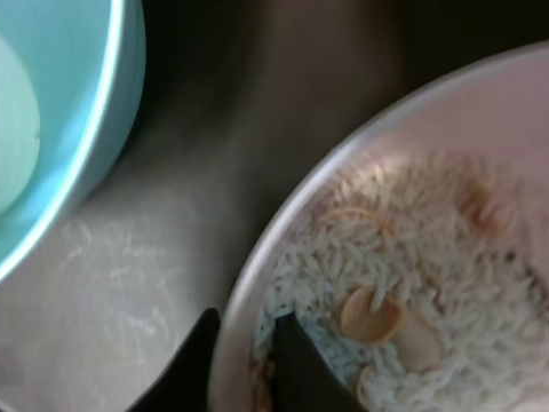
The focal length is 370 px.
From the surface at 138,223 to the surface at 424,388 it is 86 millimetres.
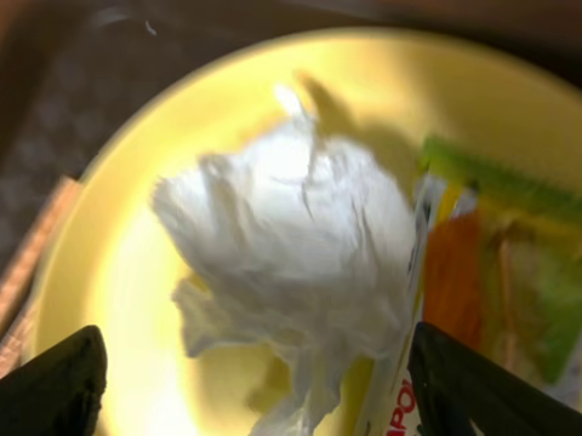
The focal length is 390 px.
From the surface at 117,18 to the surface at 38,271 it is 106 millimetres.
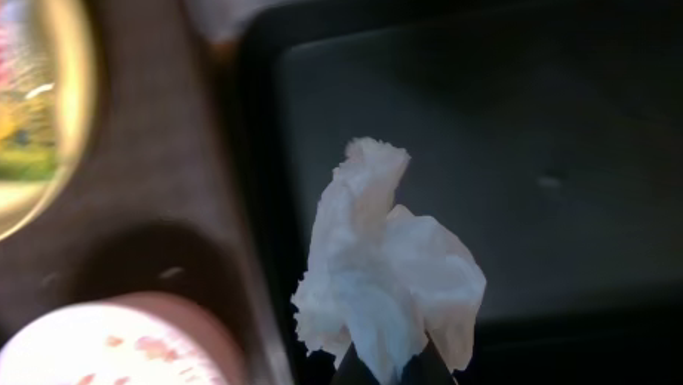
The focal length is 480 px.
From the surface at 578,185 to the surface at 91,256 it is 255 millimetres.
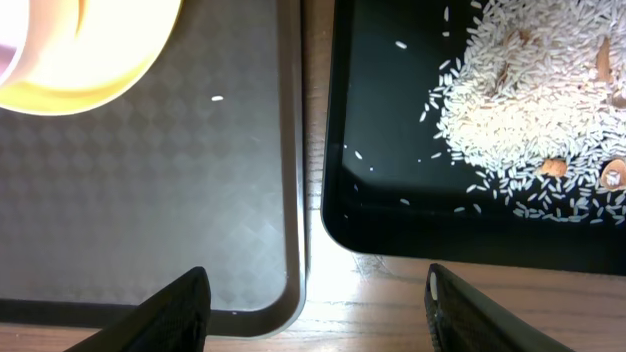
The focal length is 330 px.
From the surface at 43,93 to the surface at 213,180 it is 111 millimetres.
